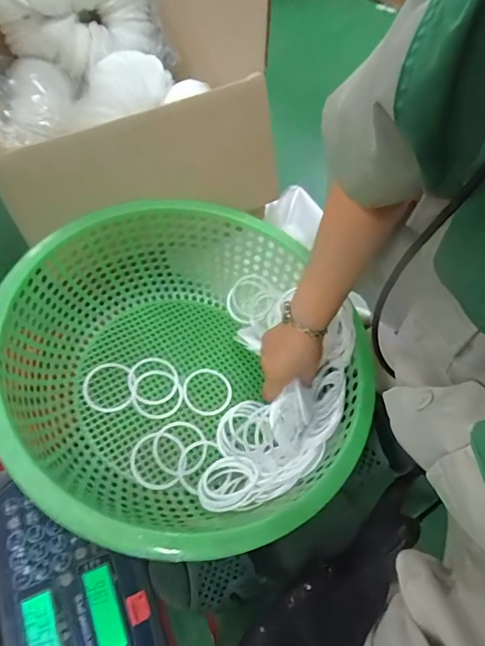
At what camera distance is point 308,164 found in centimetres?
100.4

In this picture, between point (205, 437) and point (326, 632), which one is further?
point (205, 437)

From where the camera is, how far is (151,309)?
2.111 ft

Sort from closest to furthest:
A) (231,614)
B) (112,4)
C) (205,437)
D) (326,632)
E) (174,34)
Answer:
(326,632)
(231,614)
(205,437)
(112,4)
(174,34)

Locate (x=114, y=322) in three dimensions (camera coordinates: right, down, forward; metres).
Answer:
(-0.187, -0.001, 0.616)

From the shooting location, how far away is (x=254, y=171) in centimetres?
63.1

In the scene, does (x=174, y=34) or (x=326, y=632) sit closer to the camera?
(x=326, y=632)

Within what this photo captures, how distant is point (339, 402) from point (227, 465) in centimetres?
16.1

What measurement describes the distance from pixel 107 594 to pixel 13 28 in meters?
0.951

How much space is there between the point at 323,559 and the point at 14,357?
0.414m

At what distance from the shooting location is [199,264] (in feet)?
2.198

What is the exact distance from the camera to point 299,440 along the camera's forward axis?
21.08 inches

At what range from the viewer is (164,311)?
2.124 feet

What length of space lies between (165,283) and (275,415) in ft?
0.911

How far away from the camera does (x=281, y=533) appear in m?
0.398

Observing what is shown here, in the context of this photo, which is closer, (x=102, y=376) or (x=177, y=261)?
(x=102, y=376)

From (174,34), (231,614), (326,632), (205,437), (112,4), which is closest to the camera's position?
(326,632)

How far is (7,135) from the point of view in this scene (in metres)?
0.725

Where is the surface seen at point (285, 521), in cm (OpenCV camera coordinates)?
(4.0, 18.7, 40.5)

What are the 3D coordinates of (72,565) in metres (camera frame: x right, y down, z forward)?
(-0.174, 0.248, 0.440)

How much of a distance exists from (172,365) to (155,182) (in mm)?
257

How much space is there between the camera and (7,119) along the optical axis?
29.43 inches

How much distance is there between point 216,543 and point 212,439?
0.186 metres
